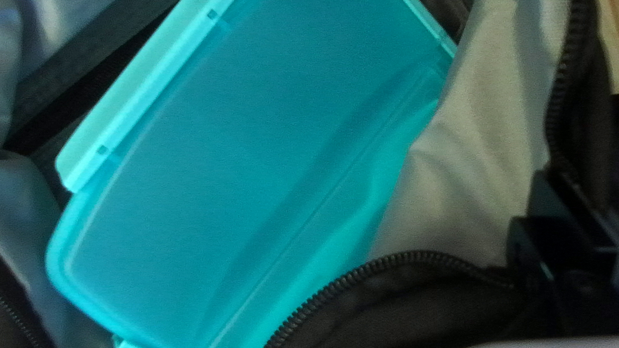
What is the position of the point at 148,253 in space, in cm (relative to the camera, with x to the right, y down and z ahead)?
(-6.3, 3.2, 23.6)

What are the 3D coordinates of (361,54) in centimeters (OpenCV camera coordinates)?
(2.2, -5.1, 25.4)

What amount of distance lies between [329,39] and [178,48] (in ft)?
0.203

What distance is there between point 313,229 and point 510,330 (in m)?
0.150

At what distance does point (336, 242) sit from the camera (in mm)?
262

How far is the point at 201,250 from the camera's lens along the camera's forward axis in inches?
9.55

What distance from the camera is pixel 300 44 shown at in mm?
244

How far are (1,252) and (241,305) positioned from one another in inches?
3.80

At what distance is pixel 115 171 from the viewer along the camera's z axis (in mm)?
229

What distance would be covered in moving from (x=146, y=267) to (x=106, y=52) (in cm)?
10.8

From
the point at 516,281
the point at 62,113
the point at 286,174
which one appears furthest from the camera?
the point at 62,113

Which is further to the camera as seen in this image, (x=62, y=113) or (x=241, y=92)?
(x=62, y=113)

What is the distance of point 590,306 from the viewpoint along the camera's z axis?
0.110 m

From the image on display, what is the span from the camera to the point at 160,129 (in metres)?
0.232

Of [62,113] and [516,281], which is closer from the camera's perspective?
[516,281]

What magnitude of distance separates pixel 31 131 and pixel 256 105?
0.356ft

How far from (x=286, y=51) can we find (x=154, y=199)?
79 mm

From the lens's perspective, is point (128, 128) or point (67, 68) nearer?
point (128, 128)

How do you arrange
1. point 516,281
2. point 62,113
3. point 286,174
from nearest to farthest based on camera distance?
point 516,281 < point 286,174 < point 62,113

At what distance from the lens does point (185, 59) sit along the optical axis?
0.752ft

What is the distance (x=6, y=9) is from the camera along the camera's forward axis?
9.62 inches

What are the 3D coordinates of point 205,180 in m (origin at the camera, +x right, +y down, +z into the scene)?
(-0.041, 0.003, 0.239)

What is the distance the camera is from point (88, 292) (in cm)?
23.0
